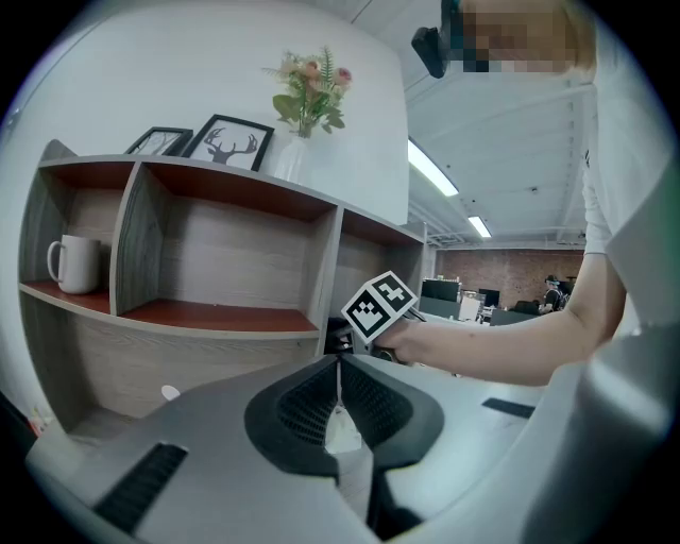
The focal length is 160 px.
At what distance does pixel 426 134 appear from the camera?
142.2 centimetres

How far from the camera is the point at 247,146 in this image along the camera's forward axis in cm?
25.4

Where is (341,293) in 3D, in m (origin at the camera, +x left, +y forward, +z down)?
(-0.003, 0.417, 0.056)

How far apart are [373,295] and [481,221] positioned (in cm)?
388.7

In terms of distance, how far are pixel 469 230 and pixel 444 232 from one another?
736 millimetres

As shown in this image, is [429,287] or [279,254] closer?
[279,254]

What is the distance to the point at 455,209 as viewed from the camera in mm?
2971

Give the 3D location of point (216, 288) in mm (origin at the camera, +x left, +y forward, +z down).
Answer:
(247, 271, 32)

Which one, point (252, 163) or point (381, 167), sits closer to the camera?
point (252, 163)

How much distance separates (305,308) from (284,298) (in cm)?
6.3

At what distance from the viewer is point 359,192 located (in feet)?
1.43

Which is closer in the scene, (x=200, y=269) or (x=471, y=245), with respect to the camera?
(x=200, y=269)

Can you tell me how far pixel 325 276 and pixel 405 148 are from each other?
26.90 inches

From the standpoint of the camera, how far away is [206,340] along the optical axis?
0.860ft

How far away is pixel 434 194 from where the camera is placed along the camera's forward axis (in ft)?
8.79

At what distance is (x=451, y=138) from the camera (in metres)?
1.36

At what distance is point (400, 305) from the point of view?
0.21 m

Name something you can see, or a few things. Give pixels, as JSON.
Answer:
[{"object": "white mug", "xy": [74, 265]}]
